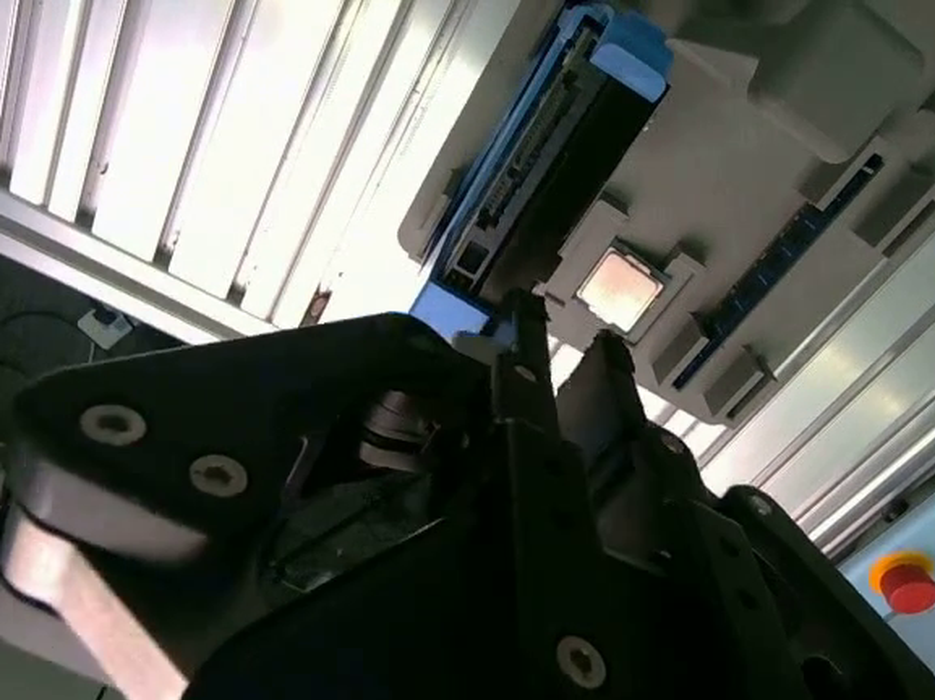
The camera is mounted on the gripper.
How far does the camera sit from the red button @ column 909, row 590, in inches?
It's about 14.6 inches away.
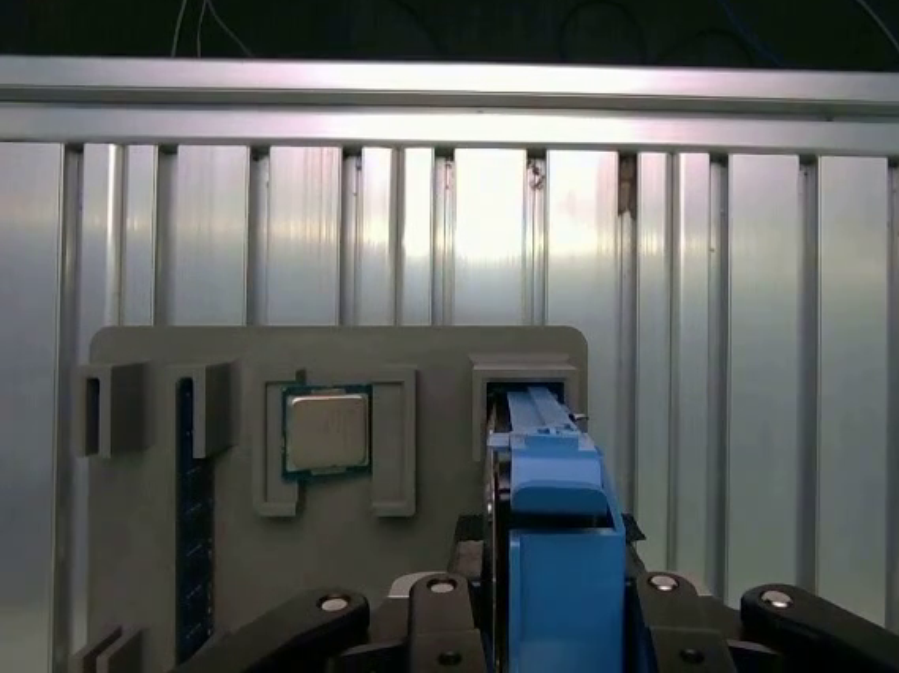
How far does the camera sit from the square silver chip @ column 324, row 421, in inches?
It's about 9.8 inches away.
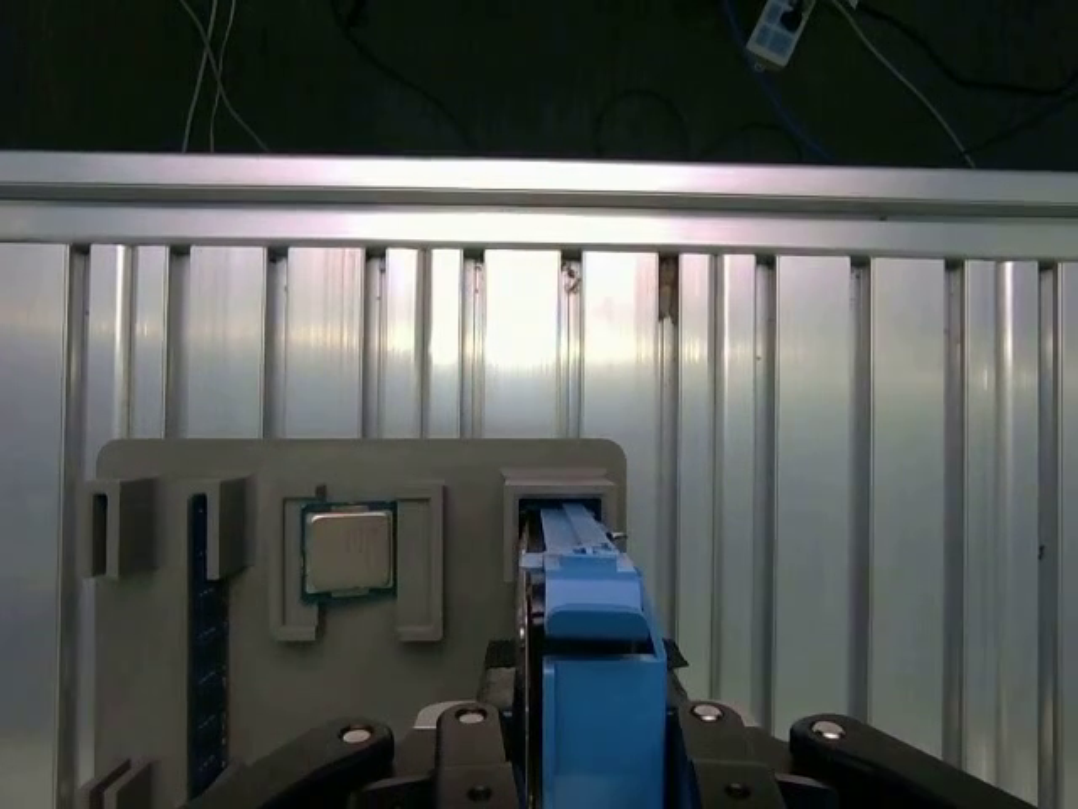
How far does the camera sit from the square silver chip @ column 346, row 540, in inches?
It's about 9.9 inches away.
